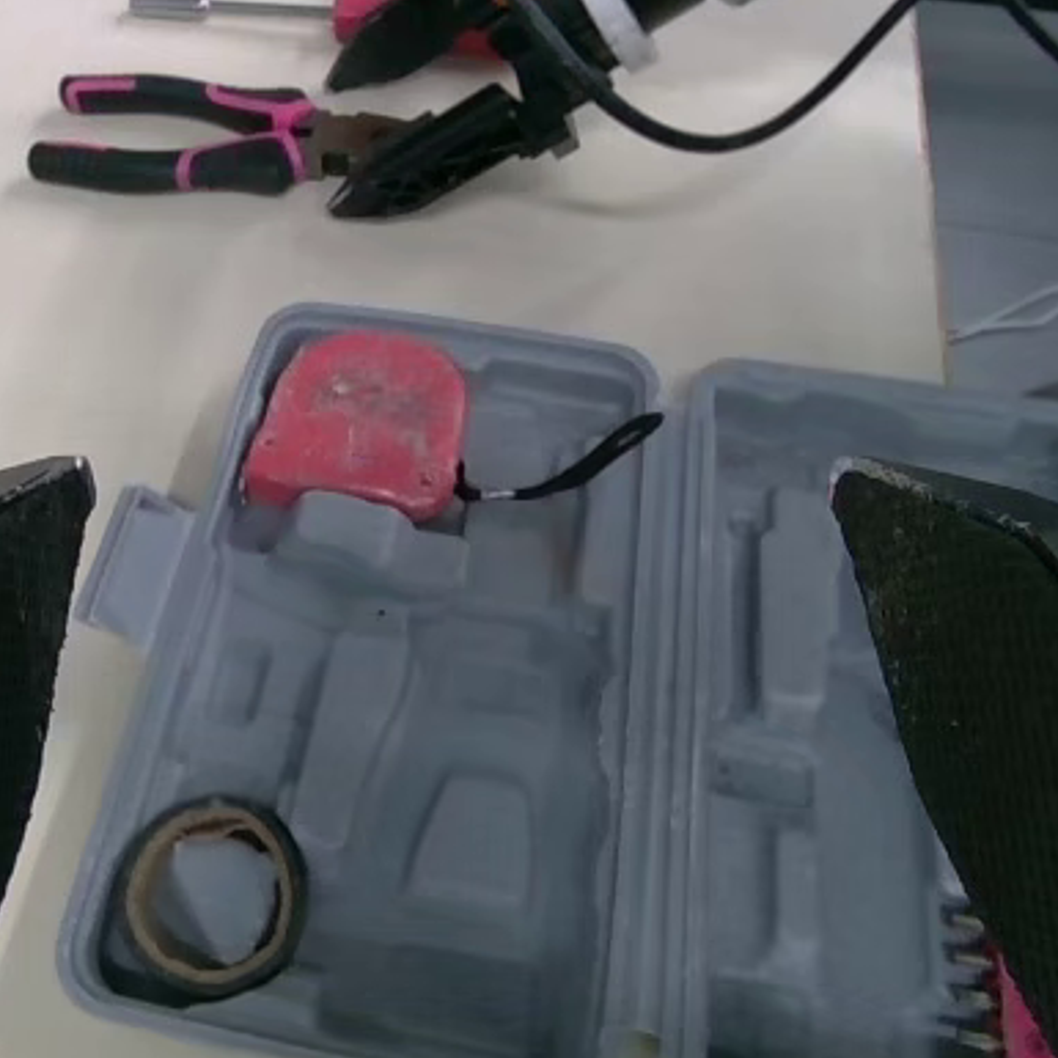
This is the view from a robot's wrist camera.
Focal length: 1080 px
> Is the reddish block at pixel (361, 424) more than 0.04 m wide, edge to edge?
yep
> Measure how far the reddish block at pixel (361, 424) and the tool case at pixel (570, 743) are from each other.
0.102 m
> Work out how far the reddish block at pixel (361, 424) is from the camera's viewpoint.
0.304 m
